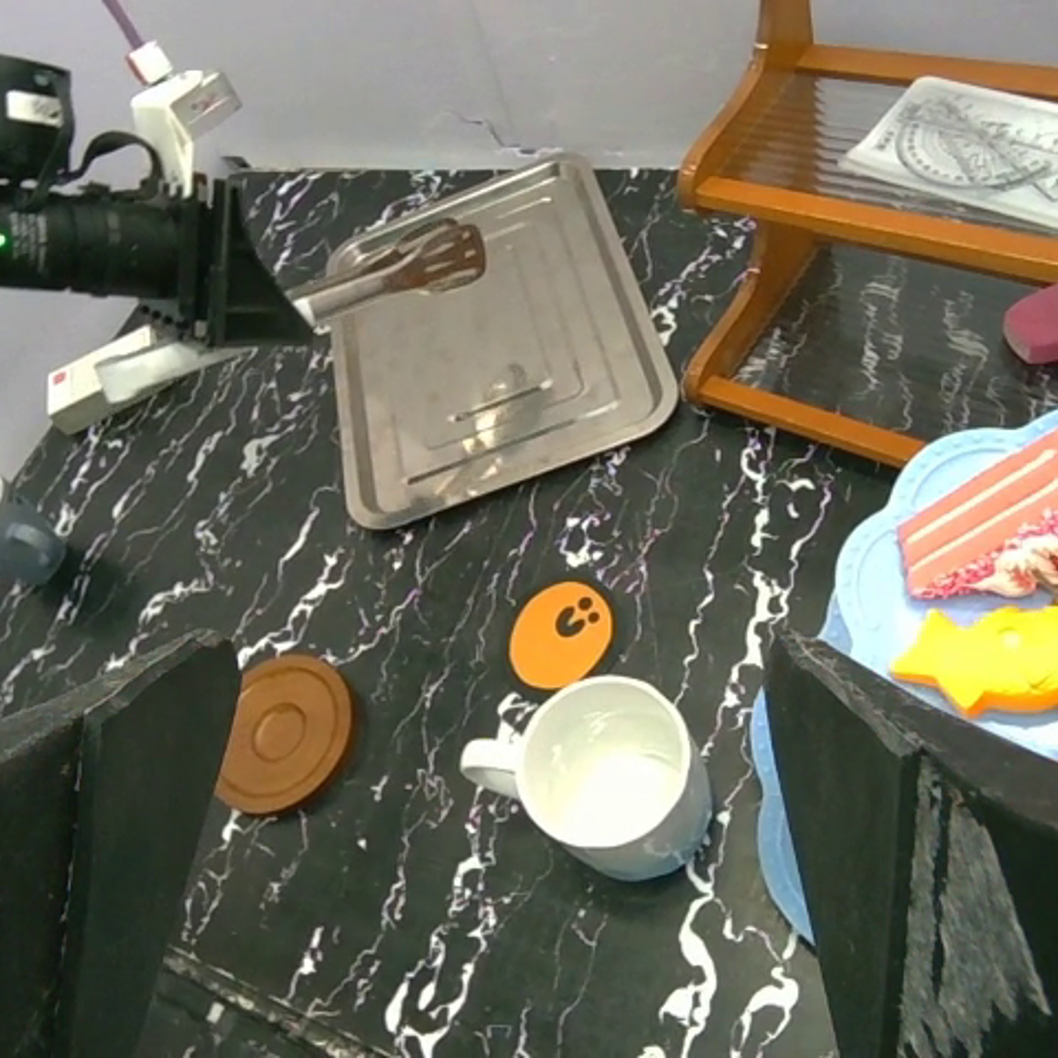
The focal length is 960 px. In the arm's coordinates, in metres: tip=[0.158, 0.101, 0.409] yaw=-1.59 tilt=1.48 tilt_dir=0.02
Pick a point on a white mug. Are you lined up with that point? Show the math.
White mug: pixel (602, 770)
Going straight down, the gripper lands at: (793, 1010)
Gap right in the picture ≈ -0.079 m
Gap up in the picture ≈ 0.118 m
Picture right, in the arm's axes = (cos(yaw), sin(yaw)) = (cos(-1.59), sin(-1.59)) = (-0.019, -1.000)
Picture up, in the arm's axes = (-sin(yaw), cos(yaw)) = (1.000, -0.019)
Move = gap right × picture right + gap up × picture up = -0.079 × (-0.019, -1.000) + 0.118 × (1.000, -0.019) = (0.120, 0.077) m
Target = tip + move = (0.158, 0.101) + (0.120, 0.077) = (0.278, 0.178) m
Length of the move = √(0.120² + 0.077²) = 0.143 m
Lined up (within 0.02 m)? 0.143 ≥ 0.02, so no
